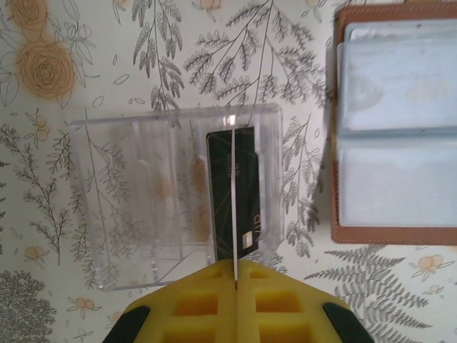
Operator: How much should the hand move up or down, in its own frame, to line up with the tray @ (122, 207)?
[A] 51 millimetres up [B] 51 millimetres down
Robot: B
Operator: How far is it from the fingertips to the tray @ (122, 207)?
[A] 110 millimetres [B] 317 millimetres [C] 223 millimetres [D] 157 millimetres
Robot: D
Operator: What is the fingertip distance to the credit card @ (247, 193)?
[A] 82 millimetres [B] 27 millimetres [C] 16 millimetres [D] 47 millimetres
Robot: A
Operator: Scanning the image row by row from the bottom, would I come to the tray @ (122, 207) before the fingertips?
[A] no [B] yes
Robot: A
